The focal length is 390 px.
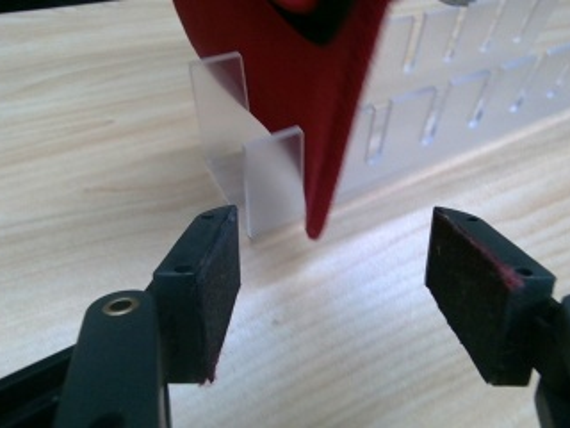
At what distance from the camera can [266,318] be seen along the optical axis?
0.181 metres

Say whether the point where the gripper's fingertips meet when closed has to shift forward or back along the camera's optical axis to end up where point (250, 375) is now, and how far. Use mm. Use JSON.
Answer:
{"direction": "forward", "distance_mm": 54}

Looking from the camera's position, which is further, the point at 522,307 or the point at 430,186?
the point at 430,186

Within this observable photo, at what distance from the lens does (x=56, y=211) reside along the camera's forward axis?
21.4 centimetres

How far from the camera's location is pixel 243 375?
0.542 feet

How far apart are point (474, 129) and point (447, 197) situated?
4.8cm

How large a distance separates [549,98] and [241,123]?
0.216 m

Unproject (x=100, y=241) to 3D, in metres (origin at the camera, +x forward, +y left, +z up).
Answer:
(0.203, 0.096, -0.014)

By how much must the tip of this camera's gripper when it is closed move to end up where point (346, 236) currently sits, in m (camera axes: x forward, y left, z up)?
(0.100, -0.021, -0.006)

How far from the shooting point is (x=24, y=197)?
0.718 ft

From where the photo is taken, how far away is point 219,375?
6.49 inches

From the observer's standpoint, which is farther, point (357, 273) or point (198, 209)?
point (198, 209)

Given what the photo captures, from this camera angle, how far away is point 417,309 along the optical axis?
18.7 cm

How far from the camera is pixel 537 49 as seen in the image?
1.161 feet

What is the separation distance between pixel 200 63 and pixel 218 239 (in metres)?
0.134

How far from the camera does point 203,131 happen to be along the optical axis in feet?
0.729

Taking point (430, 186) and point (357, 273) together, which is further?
point (430, 186)

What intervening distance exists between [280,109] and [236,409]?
5.17 inches

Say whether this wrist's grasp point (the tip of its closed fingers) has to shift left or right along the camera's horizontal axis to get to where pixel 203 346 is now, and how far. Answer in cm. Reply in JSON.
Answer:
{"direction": "left", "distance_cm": 2.9}

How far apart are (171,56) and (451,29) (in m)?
0.212

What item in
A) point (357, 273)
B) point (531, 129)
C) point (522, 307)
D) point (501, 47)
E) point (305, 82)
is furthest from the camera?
point (501, 47)

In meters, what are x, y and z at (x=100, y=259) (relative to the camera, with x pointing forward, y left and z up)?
(0.197, 0.093, -0.023)

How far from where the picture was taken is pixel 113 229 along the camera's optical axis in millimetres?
208

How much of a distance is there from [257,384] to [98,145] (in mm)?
178

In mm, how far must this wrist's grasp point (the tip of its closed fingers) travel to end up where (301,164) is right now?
75

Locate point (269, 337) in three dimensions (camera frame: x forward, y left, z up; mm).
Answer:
(176, 7, -57)

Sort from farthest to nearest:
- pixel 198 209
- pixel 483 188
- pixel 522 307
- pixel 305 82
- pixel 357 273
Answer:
pixel 483 188, pixel 198 209, pixel 357 273, pixel 305 82, pixel 522 307
